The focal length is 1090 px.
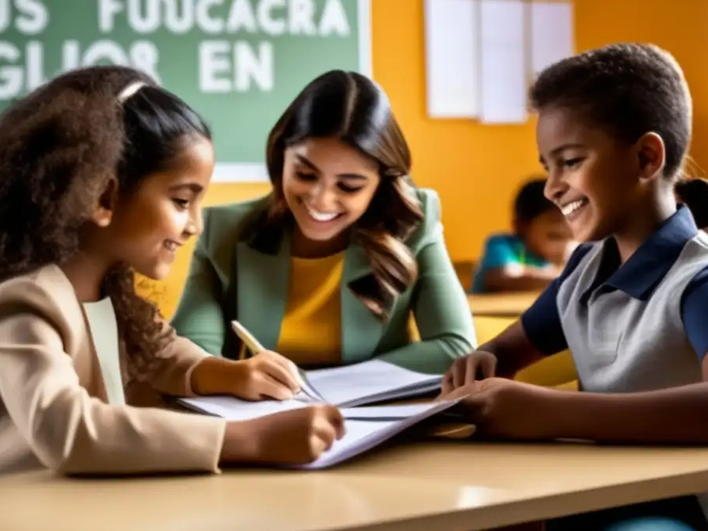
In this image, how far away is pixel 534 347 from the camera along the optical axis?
1.27m

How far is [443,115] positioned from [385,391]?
213 cm

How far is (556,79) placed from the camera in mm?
1157

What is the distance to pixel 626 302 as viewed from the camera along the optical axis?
109cm

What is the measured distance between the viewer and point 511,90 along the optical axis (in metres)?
3.28

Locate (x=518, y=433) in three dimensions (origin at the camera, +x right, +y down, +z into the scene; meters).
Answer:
(0.13, 0.14, 0.90)

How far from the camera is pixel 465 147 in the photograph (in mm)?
3199

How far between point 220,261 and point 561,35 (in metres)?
2.15

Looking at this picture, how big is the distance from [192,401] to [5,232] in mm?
266

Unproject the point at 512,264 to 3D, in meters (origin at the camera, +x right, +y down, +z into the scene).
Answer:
(0.40, 0.00, 2.77)

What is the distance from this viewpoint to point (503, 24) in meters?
3.31

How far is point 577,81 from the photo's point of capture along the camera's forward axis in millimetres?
1135

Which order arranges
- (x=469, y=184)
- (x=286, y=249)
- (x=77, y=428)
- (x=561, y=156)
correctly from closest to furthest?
(x=77, y=428) < (x=561, y=156) < (x=286, y=249) < (x=469, y=184)

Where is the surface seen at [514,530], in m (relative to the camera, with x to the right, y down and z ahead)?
(0.13, 0.22, 0.92)

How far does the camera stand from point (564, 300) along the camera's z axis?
4.04 ft

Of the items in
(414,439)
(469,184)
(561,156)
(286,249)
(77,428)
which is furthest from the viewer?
(469,184)

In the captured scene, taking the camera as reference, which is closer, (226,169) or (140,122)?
(140,122)

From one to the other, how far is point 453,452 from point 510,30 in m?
2.62

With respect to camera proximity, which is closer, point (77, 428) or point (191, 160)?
point (77, 428)

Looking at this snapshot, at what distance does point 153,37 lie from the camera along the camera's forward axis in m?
2.65

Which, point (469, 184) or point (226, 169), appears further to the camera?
point (469, 184)

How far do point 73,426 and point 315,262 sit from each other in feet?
2.49

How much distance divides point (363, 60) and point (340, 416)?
2.19m
